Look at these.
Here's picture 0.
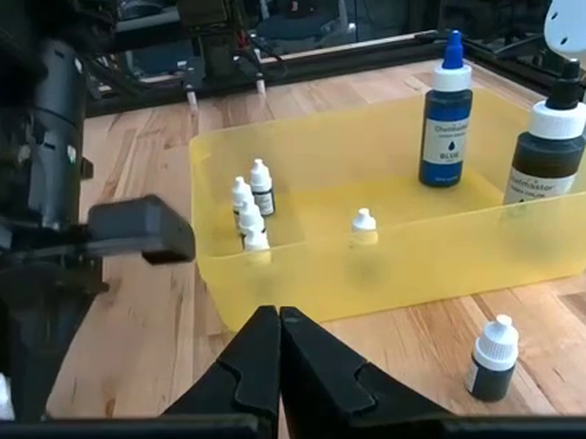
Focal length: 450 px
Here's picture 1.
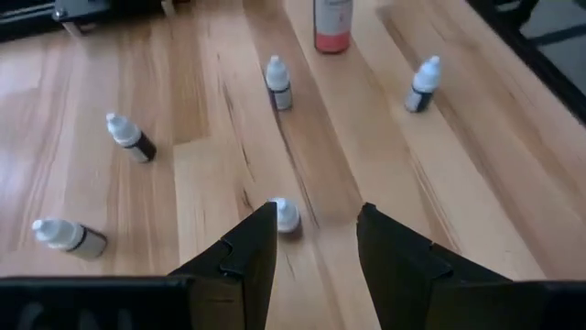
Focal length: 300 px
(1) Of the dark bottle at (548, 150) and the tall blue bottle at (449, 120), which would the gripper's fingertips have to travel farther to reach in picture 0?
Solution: tall blue bottle
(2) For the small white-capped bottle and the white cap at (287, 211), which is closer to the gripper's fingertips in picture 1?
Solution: white cap
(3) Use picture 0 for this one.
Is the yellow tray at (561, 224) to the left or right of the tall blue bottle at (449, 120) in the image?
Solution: right
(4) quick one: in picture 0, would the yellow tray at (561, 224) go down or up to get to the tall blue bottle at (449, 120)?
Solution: up
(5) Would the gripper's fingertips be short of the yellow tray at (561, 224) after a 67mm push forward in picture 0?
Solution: Yes.
